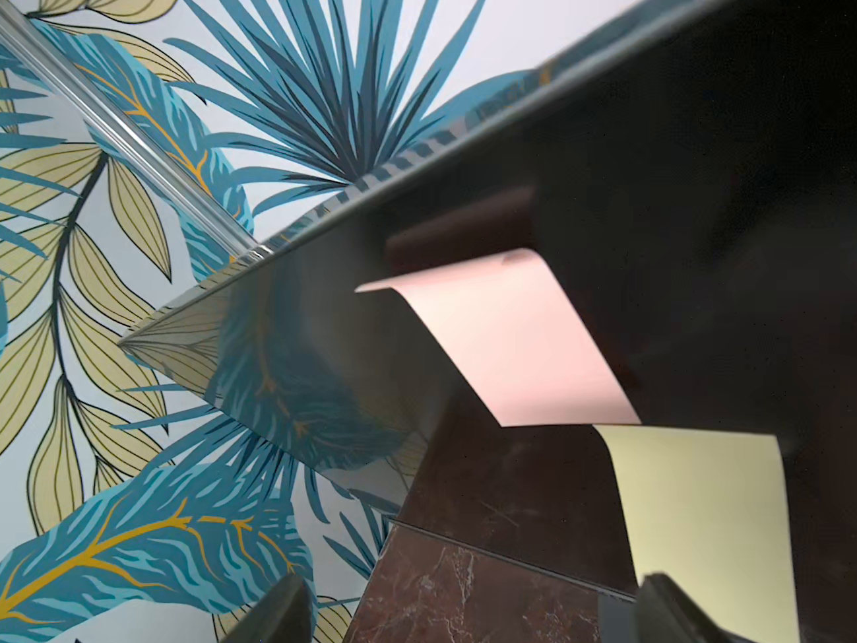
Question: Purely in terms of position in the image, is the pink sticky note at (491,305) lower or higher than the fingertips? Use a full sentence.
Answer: In the image, the pink sticky note at (491,305) appears higher than the fingertips.

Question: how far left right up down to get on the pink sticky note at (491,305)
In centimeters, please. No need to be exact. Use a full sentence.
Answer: Lining up the fingers on the pink sticky note at (491,305) means moving them 0 cm to the right and 4 cm up.

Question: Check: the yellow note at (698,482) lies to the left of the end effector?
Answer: No.

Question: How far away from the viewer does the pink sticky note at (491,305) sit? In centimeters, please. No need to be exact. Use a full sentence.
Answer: In this image, the depth of the pink sticky note at (491,305) is roughly 12 cm.

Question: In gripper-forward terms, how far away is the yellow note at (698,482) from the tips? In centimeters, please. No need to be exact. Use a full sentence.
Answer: To be level with the yellow note at (698,482), the gripper must still advance 4 cm.

